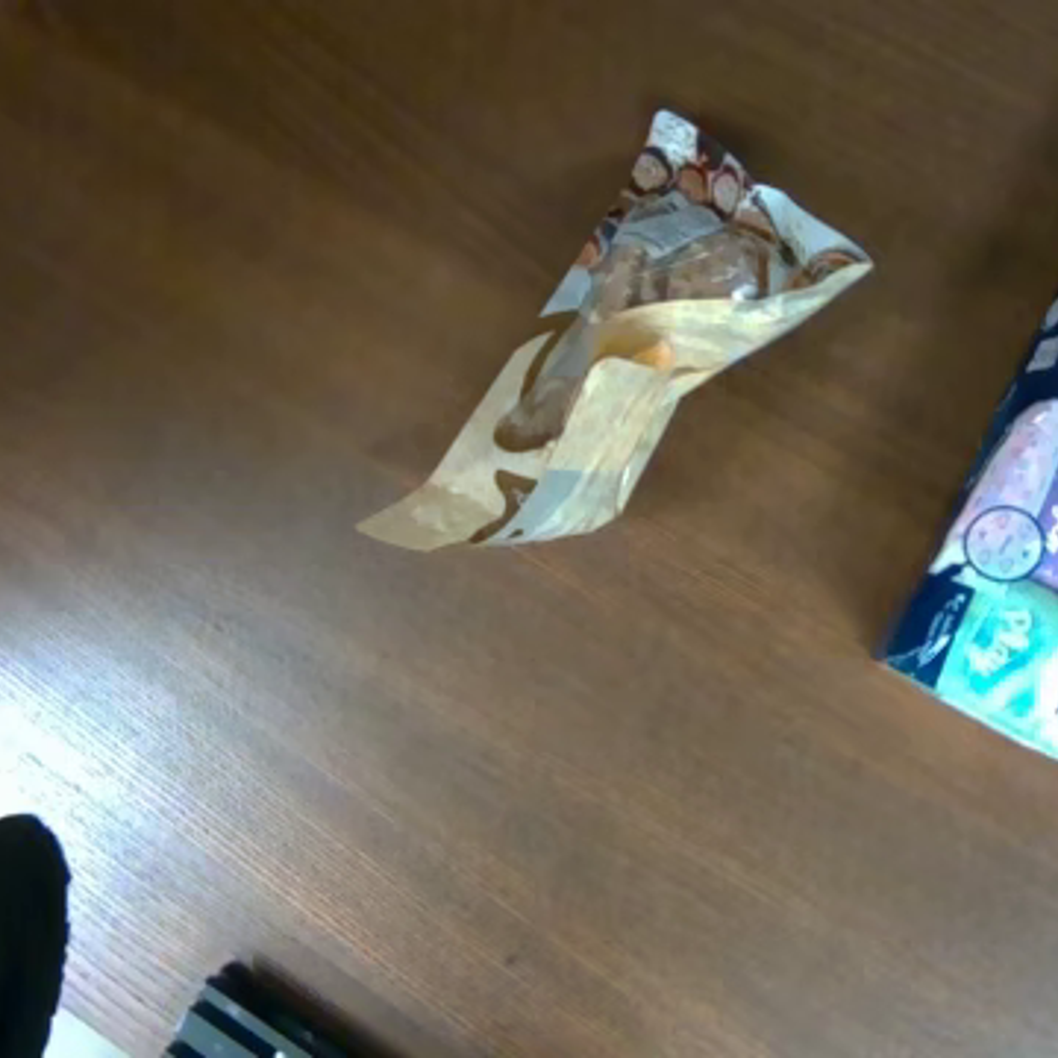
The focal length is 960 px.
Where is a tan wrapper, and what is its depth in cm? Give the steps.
Location: (709, 265)
Endpoints: (509, 542), (764, 190)
Span in pixels = sqrt((764 - 509)^2 + (542 - 190)^2) = 435 px
Real span: about 16.7 cm
Distance = focal length * real span / span in pixels = 960 * 16.7 / 435 = 36.9 cm
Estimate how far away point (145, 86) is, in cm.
45.5
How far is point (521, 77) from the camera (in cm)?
43.4
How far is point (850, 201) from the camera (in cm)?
41.3
